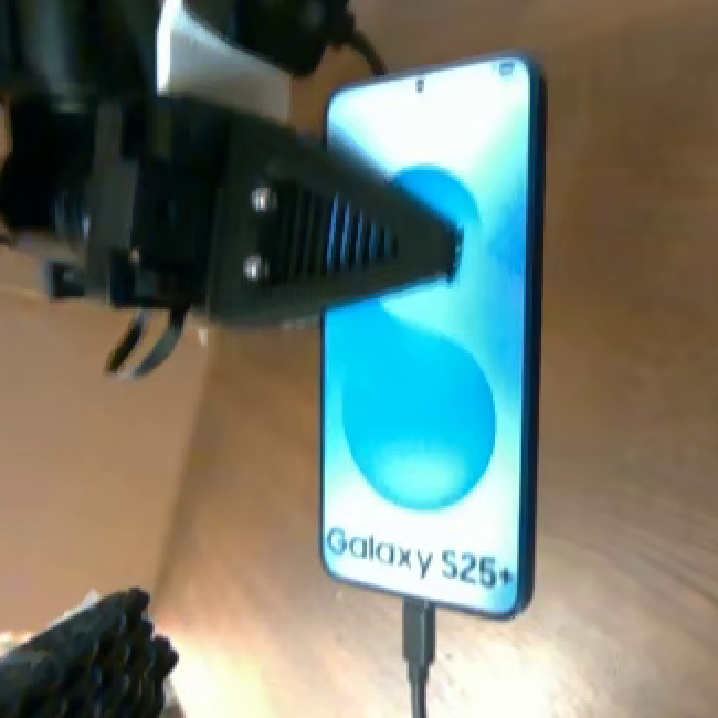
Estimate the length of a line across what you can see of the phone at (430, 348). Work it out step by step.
Actual span ≈ 15.6 cm
Edge pixels: (424, 600), (437, 67)
Span in the image = √((437 − 424)² + (600 − 67)²) = 533 px
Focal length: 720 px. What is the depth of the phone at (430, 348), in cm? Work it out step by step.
Distance = focal length × actual span / span in the image = 720 × 15.6 / 533 = 21.1 cm
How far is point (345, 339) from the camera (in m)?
0.23
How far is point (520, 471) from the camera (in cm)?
19.8
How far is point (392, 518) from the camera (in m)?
0.22
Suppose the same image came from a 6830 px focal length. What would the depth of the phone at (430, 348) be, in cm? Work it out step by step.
Distance = focal length × actual span / span in the image = 6830 × 15.6 / 533 = 199.9 cm
